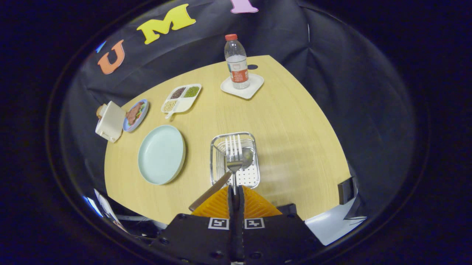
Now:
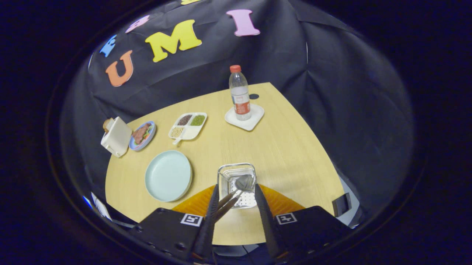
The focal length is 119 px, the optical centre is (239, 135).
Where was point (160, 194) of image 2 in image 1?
[154, 177]
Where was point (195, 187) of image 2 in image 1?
[189, 165]
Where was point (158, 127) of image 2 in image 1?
[150, 104]
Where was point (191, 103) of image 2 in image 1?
[185, 77]
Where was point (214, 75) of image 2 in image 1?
[209, 50]
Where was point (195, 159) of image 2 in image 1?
[188, 132]
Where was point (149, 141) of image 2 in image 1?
[142, 119]
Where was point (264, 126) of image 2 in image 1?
[264, 94]
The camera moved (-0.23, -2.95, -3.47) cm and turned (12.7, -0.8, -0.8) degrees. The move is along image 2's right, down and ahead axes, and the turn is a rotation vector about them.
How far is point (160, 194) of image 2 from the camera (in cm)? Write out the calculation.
Same point in image 1: (154, 177)
Lens distortion: too large to triangulate
Depth ≈ 27.1 cm
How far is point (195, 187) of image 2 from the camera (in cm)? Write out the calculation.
Same point in image 1: (189, 165)
Lens distortion: too large to triangulate
Depth ≈ 29.6 cm
